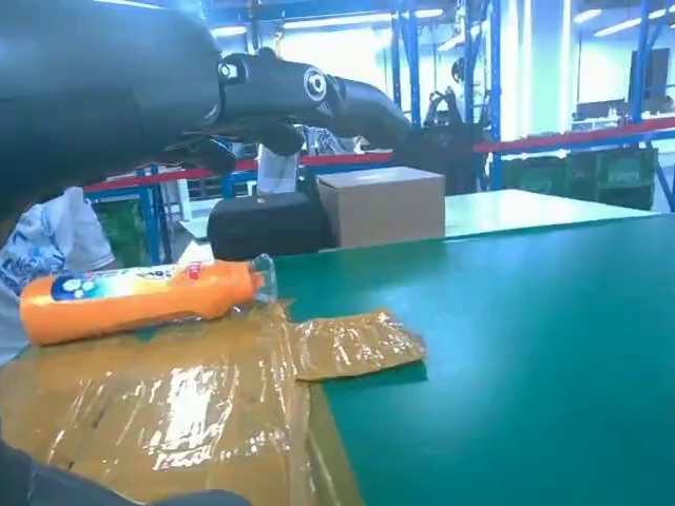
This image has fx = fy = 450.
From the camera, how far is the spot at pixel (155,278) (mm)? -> Roughly 556 mm
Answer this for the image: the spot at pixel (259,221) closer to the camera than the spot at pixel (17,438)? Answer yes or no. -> No
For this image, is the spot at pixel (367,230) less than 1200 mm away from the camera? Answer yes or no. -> Yes
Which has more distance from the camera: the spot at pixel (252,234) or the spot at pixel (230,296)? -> The spot at pixel (252,234)
